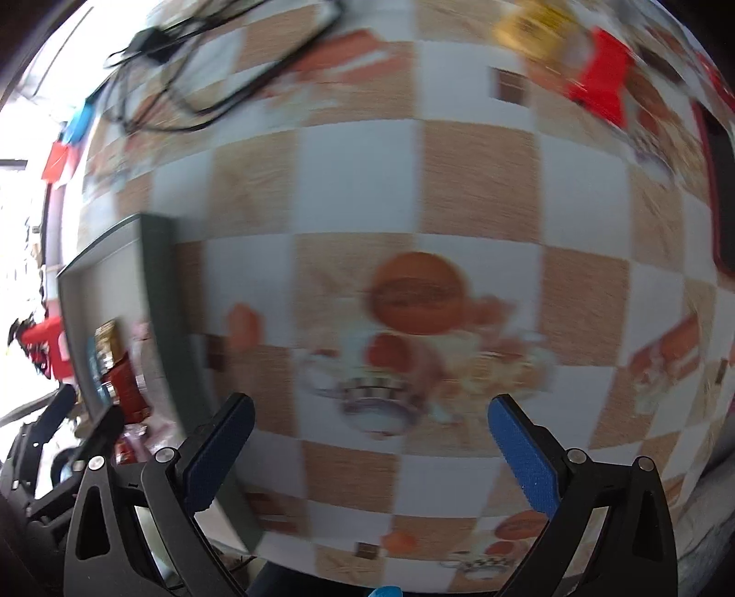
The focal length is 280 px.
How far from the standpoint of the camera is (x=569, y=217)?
11.8 cm

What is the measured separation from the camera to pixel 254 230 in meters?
0.150

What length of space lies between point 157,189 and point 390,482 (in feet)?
0.900

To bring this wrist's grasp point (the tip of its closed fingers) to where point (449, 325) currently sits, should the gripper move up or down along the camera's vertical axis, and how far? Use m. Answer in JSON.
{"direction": "up", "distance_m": 0.031}

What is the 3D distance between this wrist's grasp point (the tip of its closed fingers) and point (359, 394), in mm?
30

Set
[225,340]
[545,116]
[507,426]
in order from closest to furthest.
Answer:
[507,426], [545,116], [225,340]

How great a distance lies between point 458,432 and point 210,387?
171mm

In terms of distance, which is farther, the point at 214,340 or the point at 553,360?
the point at 214,340

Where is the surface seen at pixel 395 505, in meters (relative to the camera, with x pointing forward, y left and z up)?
(0.169, -0.018, -0.137)

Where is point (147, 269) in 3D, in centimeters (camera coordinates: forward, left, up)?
(13.5, 13.9, 2.8)

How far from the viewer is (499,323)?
0.446ft

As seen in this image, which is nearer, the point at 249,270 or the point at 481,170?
the point at 481,170

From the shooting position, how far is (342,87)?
0.411ft

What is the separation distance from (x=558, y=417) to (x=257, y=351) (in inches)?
7.52

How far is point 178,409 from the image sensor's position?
148 millimetres

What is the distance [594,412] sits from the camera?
5.21 inches

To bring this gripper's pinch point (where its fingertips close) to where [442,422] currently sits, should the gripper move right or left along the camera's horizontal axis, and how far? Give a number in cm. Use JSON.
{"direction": "right", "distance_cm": 4.0}

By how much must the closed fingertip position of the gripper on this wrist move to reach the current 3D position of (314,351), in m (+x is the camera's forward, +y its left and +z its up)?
(0.027, 0.032, 0.015)

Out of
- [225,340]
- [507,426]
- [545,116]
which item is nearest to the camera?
[507,426]

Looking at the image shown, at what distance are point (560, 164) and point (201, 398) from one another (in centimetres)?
27.5

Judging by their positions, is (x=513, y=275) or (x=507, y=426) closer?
(x=507, y=426)

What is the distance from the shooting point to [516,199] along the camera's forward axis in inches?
4.82

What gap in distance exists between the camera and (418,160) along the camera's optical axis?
0.128 meters

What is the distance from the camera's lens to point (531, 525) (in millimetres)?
154

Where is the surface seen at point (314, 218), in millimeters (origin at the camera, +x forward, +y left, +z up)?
(143, 29, 50)

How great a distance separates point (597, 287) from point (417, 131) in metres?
0.130
